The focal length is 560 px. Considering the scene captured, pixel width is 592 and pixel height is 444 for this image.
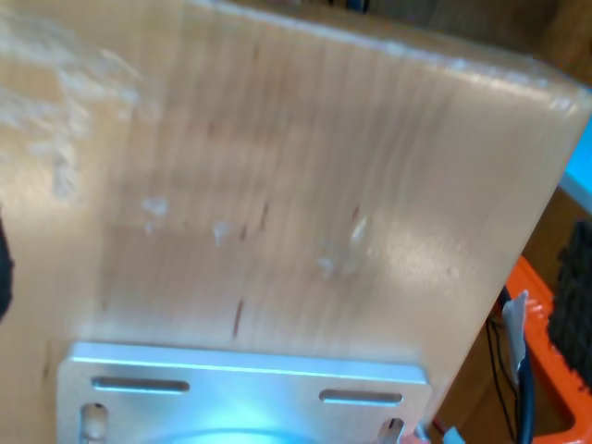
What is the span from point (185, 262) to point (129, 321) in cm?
2.9

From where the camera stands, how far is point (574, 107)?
172 mm

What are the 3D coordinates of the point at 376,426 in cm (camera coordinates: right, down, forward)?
(2.9, 8.0, 22.0)

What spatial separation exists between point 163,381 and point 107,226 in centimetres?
6.0

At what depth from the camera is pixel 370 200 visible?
178mm

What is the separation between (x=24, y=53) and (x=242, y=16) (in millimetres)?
56

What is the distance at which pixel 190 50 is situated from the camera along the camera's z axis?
0.489ft

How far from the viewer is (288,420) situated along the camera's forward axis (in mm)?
210

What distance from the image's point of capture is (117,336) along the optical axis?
188 mm

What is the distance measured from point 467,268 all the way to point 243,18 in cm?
11.2

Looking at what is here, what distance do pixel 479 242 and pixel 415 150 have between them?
1.70 inches

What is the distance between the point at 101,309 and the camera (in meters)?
0.182

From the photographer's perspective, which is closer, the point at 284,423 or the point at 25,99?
the point at 25,99

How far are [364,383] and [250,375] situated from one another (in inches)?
1.66

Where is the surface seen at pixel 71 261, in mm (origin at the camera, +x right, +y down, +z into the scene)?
(-70, 13, 173)

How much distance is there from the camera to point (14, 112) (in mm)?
150

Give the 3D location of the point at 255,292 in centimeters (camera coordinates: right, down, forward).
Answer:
(-1.6, 2.4, 18.8)

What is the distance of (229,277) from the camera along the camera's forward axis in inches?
7.23

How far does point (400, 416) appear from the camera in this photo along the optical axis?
0.218 metres
